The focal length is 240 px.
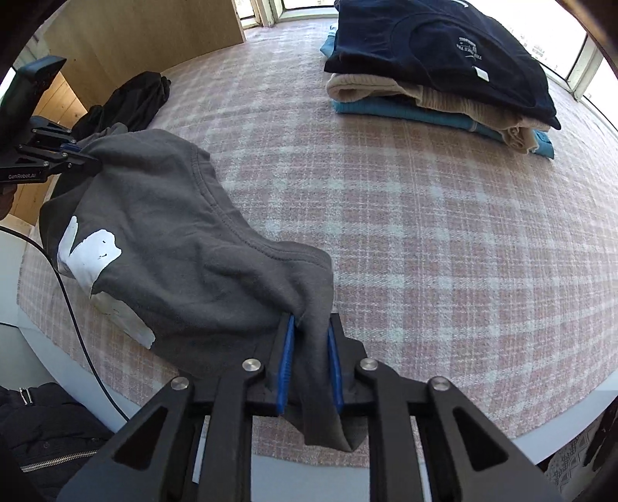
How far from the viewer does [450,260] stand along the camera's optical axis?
0.550 feet

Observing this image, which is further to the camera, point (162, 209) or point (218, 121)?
point (218, 121)

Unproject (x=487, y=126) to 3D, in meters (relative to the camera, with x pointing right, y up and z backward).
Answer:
(0.187, 0.139, -0.170)

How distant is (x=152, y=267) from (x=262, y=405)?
0.430 ft

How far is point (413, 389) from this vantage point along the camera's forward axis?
6.9cm

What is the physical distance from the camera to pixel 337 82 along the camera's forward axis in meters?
0.176

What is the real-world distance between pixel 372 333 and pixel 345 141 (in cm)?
17.3

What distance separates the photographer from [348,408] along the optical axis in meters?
0.065

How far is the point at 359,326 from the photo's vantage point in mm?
166

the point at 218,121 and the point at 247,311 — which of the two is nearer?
the point at 247,311

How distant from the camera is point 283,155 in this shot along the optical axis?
0.701ft

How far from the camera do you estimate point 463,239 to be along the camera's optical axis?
170 mm

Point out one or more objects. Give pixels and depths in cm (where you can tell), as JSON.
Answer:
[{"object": "wooden panel", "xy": [146, 34]}, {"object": "checked table", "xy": [425, 231], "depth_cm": 17.6}]

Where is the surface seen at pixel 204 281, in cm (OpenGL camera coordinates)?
(-6.7, -1.5, -14.1)

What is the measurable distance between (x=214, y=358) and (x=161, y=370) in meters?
0.101

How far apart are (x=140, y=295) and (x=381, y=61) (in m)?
0.263

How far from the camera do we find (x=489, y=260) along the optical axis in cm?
16.2
